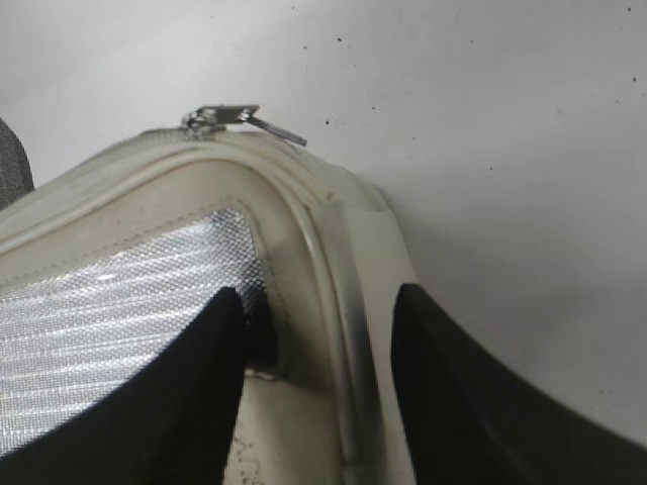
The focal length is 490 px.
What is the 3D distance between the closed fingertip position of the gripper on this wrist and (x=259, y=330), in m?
0.016

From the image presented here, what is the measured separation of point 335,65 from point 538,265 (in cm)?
13.4

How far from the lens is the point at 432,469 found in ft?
0.296

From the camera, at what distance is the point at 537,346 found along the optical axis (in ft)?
0.702

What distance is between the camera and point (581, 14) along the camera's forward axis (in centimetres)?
21.0

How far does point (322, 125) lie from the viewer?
0.816 ft

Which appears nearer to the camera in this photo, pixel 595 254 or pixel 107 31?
pixel 595 254

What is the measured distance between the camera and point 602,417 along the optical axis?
8.07 inches

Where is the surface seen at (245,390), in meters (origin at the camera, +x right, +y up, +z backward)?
(-0.021, -0.043, -0.130)

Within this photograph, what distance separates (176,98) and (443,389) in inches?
9.55

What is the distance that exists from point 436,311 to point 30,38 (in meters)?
0.328

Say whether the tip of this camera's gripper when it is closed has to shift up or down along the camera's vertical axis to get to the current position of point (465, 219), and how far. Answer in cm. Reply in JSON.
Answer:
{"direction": "up", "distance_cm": 2.7}

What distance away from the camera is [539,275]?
21.4 centimetres

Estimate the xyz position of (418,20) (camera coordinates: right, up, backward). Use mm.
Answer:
(43, 95, -233)

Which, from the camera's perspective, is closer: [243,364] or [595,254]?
[243,364]

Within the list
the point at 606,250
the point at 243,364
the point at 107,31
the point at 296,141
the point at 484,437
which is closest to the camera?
the point at 484,437

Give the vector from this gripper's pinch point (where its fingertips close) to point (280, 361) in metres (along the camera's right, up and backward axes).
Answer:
(-0.010, -0.009, -0.002)

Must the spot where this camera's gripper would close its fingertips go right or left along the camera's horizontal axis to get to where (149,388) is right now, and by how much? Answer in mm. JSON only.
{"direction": "left", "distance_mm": 26}

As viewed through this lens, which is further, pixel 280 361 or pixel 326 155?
pixel 326 155

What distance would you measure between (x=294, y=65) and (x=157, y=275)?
0.516 feet

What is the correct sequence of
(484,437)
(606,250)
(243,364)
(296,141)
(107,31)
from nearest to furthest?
(484,437) → (243,364) → (606,250) → (296,141) → (107,31)

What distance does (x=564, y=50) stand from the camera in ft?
0.695

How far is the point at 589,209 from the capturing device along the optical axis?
0.682ft

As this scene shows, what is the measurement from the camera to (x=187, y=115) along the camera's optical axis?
0.271 meters

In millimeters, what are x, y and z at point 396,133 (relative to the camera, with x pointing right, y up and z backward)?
(34, 43, -236)

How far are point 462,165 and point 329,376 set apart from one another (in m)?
0.140

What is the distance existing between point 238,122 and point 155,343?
0.513 ft
